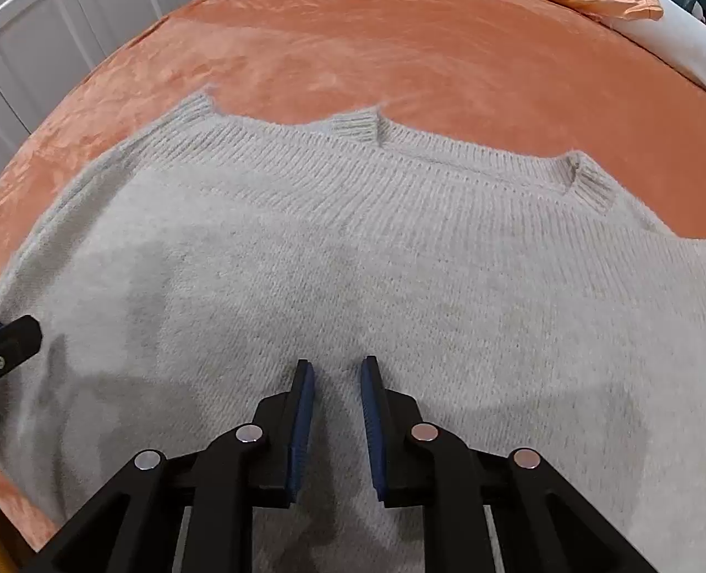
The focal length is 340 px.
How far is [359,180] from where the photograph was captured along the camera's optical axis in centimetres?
16.7

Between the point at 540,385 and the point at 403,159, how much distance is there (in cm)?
13.6

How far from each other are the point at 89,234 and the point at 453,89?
0.28m

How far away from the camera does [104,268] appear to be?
0.14 meters

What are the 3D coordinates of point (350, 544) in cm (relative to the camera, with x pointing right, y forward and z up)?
(0.1, 8.7, -8.4)

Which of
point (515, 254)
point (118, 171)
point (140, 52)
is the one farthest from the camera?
point (140, 52)

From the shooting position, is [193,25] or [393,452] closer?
[393,452]

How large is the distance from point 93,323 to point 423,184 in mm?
177

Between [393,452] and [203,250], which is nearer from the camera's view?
[393,452]

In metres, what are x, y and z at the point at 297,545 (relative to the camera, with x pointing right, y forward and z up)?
(-0.017, 0.086, -0.085)

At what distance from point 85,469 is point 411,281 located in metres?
0.16

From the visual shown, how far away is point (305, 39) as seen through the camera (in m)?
0.30

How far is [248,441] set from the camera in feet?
0.24

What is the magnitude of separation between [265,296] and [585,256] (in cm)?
15.2

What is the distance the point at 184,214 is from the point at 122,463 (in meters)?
0.12

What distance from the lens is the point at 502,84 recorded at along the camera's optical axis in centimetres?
24.7

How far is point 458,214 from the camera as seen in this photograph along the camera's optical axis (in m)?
0.15

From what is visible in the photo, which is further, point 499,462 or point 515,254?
point 515,254

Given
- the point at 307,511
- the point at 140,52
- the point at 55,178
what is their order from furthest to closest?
1. the point at 140,52
2. the point at 55,178
3. the point at 307,511

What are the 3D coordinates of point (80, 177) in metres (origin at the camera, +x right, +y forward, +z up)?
(-0.162, 0.146, 0.065)

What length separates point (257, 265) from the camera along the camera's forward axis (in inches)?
5.36

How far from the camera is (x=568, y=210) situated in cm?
16.0

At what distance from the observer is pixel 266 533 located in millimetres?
88
